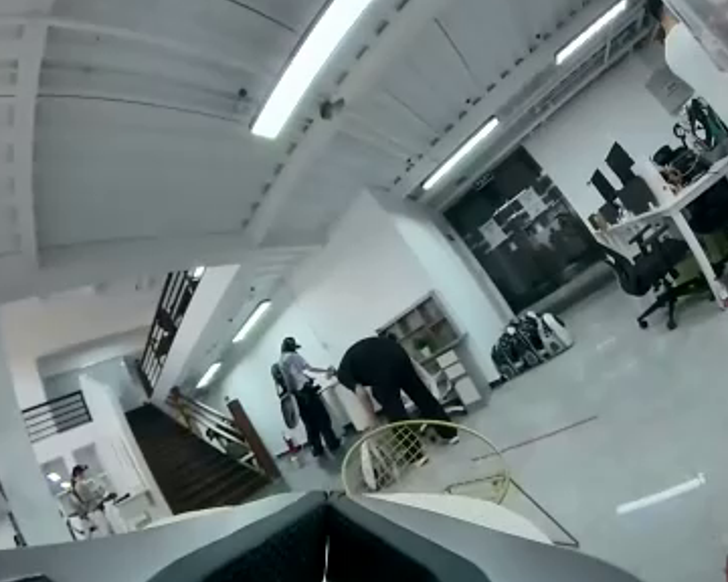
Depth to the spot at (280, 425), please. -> about 4642 mm
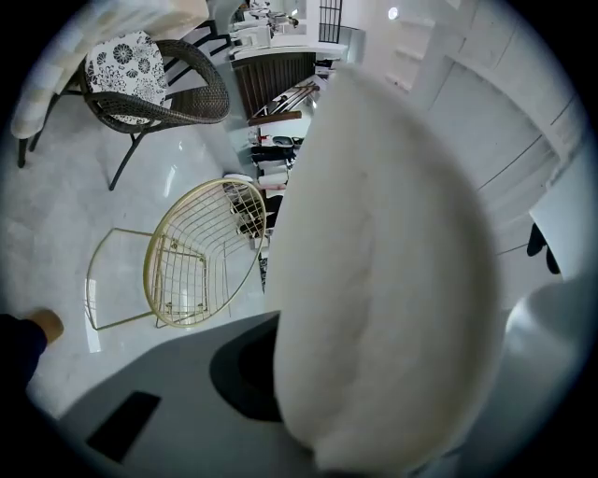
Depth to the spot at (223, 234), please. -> about 1509 mm
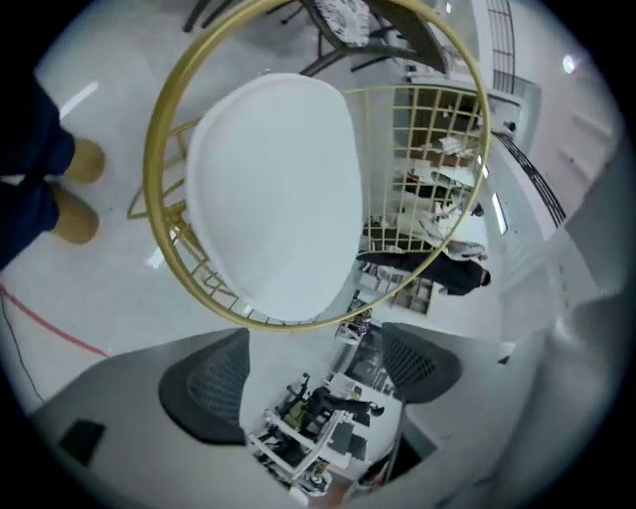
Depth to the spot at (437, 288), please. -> about 1989 mm
